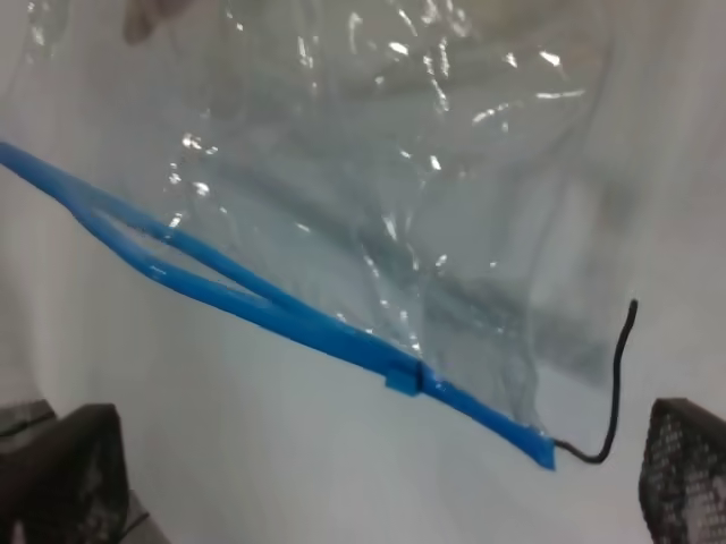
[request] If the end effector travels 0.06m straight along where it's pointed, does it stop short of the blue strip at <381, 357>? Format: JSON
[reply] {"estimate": true}
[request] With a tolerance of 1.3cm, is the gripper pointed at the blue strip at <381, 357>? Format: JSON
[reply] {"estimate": false}
